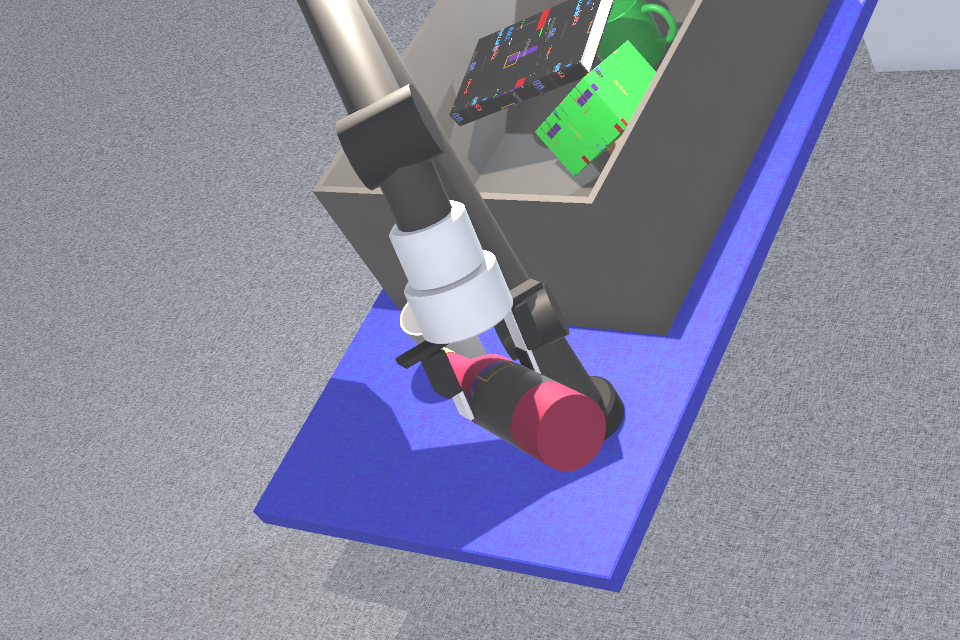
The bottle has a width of 0.06m.
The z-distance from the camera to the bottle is 1.18m.
